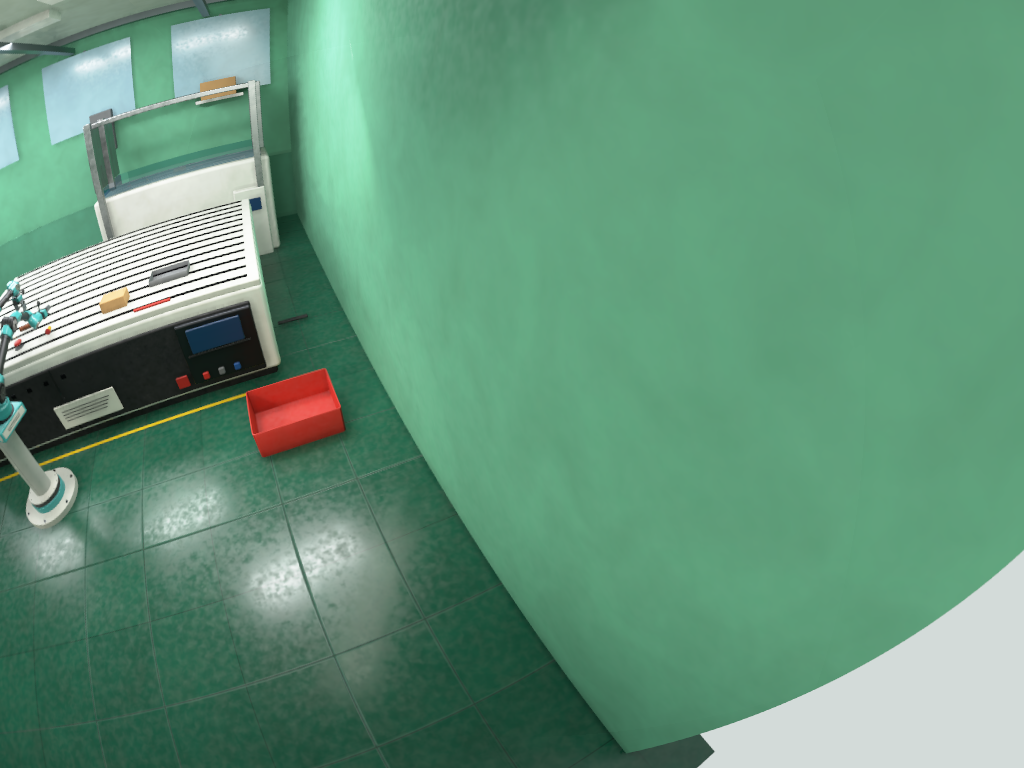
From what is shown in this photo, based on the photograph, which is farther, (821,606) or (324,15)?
(324,15)

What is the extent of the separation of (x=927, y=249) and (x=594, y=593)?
4.424 feet

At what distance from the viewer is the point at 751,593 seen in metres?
0.79

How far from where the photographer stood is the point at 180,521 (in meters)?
2.16

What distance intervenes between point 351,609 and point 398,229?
1.90m

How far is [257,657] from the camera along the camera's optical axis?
1.68m

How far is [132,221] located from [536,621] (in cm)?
576.0

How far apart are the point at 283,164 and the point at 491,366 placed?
6079mm

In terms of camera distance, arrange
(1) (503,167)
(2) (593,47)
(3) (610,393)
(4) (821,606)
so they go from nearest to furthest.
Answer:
(4) (821,606), (2) (593,47), (3) (610,393), (1) (503,167)

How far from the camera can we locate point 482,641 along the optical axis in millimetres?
1943

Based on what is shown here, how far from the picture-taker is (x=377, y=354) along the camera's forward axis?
3.18 meters

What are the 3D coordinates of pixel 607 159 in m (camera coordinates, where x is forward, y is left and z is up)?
(0.819, -0.193, 0.454)

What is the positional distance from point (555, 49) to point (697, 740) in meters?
2.69

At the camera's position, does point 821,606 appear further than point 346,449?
No

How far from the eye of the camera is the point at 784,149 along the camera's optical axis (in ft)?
1.67

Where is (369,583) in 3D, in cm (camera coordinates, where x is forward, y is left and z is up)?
(211.0, 74.3, -104.1)

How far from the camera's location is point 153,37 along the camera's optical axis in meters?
3.26

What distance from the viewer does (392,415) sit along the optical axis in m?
3.07

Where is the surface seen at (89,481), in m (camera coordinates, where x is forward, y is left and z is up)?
(2.178, 3.056, -0.705)

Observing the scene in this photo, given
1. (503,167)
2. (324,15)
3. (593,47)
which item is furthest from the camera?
(324,15)

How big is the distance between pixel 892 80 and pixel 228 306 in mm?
3418

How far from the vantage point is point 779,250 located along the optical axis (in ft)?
1.89

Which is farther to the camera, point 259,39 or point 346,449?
point 259,39
